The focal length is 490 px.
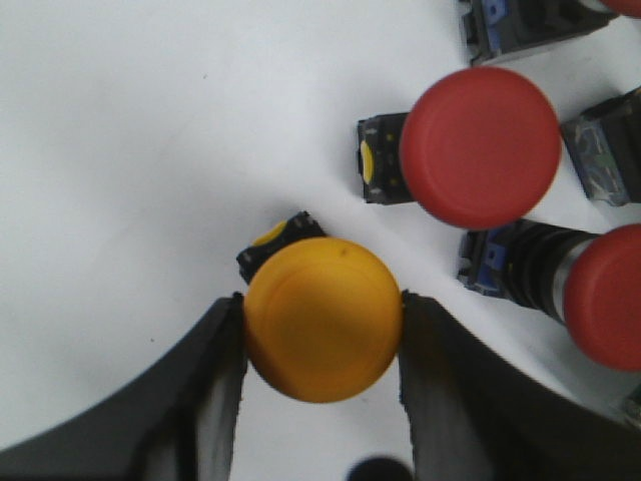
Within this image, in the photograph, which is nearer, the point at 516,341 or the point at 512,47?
the point at 512,47

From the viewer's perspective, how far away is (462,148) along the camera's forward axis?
4.49 inches

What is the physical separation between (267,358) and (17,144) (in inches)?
4.99

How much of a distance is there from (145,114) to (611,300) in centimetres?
15.7

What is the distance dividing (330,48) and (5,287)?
14.6 centimetres

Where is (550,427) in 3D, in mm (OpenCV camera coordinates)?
(30, 27, 65)

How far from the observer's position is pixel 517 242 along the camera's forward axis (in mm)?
161

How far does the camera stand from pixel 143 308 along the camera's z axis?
0.184 m

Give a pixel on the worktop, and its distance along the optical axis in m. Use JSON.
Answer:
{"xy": [131, 149], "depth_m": 0.179}

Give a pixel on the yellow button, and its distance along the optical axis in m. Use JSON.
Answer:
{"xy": [325, 319], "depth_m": 0.113}

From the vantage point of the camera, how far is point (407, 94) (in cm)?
18.7

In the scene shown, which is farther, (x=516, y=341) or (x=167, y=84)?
(x=516, y=341)

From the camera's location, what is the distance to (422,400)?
0.104m

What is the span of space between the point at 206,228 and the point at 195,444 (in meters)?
0.112

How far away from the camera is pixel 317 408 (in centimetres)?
19.5

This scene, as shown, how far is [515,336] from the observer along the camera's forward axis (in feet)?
0.661

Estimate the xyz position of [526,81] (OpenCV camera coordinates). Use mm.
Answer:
(48, -32, 116)

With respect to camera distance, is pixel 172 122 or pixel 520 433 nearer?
pixel 520 433

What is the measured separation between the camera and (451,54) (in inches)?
7.39
